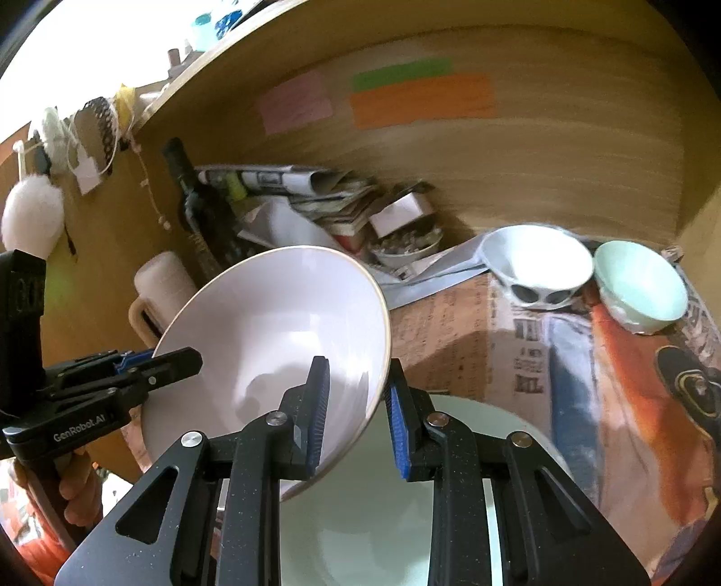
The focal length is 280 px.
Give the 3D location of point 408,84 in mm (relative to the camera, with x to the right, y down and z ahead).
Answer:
(74, -293, 298)

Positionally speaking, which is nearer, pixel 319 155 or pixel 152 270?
pixel 152 270

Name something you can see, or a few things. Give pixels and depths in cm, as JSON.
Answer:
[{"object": "pale green plate", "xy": [388, 519], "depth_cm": 13.7}]

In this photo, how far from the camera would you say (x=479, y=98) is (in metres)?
0.28

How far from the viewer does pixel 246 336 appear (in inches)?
6.70

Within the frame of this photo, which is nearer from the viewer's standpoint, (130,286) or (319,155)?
(130,286)

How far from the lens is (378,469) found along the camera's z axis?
16.1 centimetres

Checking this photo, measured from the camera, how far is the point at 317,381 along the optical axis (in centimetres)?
9.3

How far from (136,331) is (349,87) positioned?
452 millimetres

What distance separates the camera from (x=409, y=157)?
371 mm

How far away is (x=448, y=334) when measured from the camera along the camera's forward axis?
0.891 ft

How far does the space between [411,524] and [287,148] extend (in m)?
0.52

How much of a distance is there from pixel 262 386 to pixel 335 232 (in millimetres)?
255

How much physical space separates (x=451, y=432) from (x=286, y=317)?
0.12 metres

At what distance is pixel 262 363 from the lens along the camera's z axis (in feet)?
0.53

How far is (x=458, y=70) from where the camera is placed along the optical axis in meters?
0.26

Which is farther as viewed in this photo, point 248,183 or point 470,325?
point 248,183

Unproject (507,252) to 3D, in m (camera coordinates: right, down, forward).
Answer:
(0.203, -0.058, 0.328)
